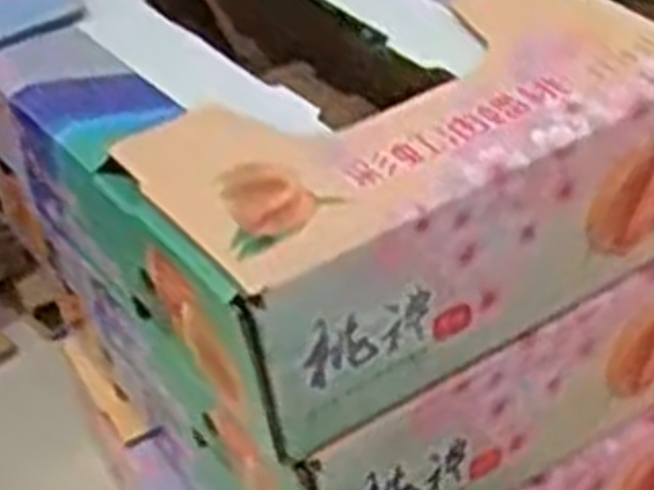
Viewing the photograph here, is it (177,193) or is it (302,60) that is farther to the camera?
(302,60)

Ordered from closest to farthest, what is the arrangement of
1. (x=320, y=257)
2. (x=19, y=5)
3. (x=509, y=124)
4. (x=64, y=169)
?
(x=320, y=257) < (x=509, y=124) < (x=64, y=169) < (x=19, y=5)

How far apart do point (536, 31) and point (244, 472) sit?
252 millimetres

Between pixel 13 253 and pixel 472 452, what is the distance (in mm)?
588

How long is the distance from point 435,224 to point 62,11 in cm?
30.9

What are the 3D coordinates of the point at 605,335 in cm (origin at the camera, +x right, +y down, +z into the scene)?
(13.4, 4.3, 64.3)

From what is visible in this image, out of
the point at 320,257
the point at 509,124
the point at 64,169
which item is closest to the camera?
the point at 320,257

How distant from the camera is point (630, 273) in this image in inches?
24.80

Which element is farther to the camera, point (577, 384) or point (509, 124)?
point (577, 384)

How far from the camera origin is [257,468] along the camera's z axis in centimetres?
64.1

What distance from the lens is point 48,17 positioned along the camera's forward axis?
74.3 cm

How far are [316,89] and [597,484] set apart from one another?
29.0 cm

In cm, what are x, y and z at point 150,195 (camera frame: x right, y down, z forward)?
(-7.1, -2.0, 55.8)

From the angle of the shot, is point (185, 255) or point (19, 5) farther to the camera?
point (19, 5)

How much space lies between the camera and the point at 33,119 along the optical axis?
672mm

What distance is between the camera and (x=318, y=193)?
53.9cm

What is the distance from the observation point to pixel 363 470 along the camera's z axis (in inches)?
23.24

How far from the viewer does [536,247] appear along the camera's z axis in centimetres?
58.0

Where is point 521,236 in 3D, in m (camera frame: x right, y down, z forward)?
(0.082, -0.004, 0.569)

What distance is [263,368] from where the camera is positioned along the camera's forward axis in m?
0.54

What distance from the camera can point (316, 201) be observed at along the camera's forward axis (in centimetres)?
53.6

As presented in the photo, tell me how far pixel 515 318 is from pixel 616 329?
0.241ft

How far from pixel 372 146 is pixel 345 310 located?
7.8 centimetres
